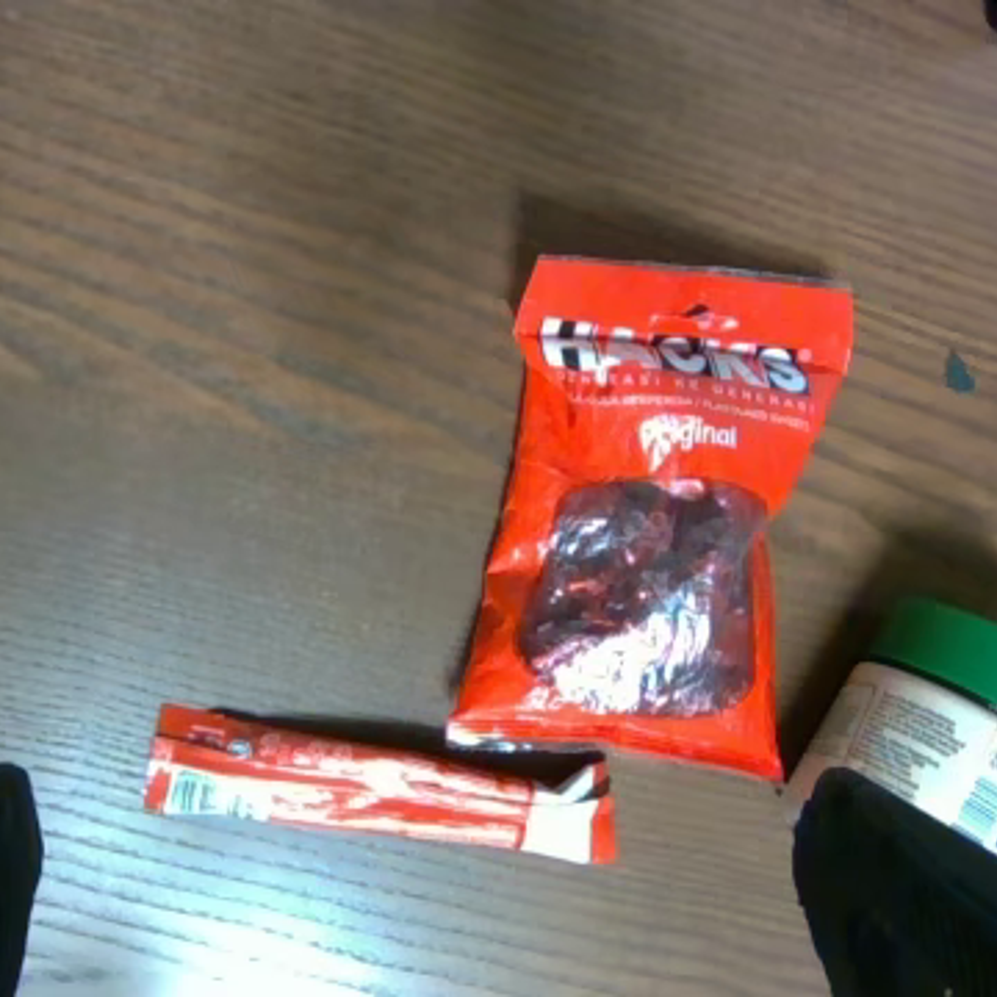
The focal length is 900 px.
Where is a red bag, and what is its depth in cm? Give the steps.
Location: (685, 358)
Endpoints: (615, 746), (694, 271)
Size in the image = sqrt((694 - 615)^2 + (746 - 271)^2) = 482 px
True size: about 15.1 cm
Depth = focal length * true size / size in the image = 900 * 15.1 / 482 = 28.2 cm
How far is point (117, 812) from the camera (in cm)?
28.8
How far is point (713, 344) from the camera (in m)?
0.279
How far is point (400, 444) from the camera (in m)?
0.298
